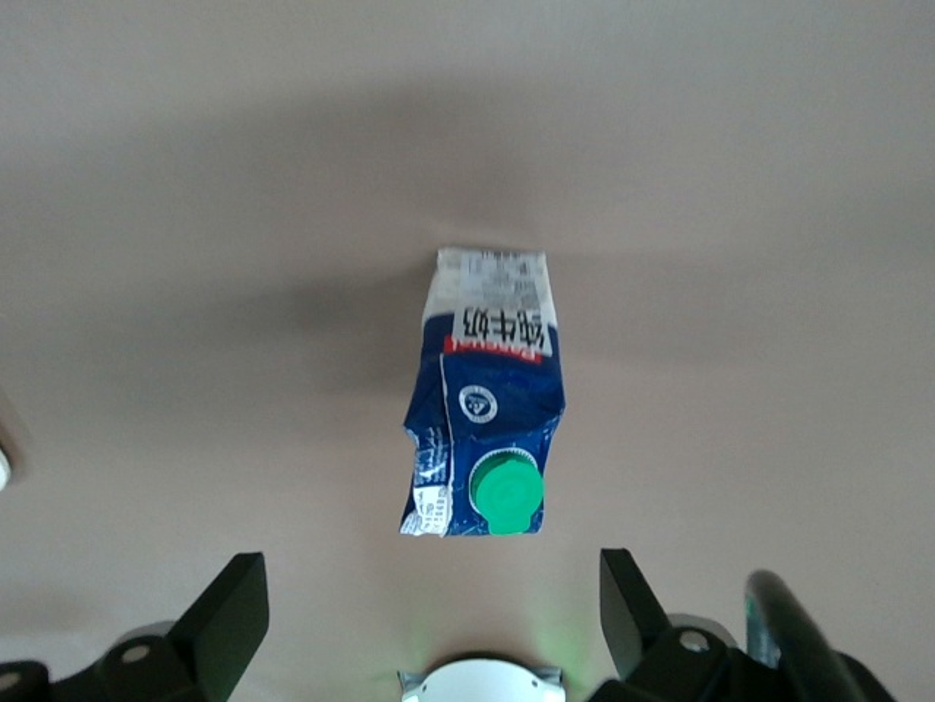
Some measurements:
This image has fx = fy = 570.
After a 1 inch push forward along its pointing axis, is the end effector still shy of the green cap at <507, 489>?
Yes
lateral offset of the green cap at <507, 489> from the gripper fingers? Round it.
3 centimeters to the right
